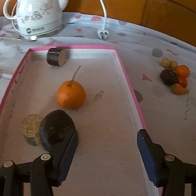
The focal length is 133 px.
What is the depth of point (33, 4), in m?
0.249
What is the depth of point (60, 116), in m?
0.140
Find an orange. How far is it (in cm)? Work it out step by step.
Pixel: (71, 94)
Opposite edges: (65, 81), (85, 99)
Apparent span = sqrt((85 - 65)^2 + (99 - 81)^2) = 27 px
Physical span: about 3.7 cm
Distance from the camera = focal length * physical span / apparent span = 133 * 3.7 / 27 = 18.2 cm
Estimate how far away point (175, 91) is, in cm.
24.9
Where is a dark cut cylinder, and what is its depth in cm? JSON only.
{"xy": [56, 56], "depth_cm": 22.3}
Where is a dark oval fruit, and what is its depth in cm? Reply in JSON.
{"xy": [56, 128], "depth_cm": 13.1}
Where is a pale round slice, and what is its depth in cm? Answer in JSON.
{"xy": [31, 127], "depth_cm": 13.3}
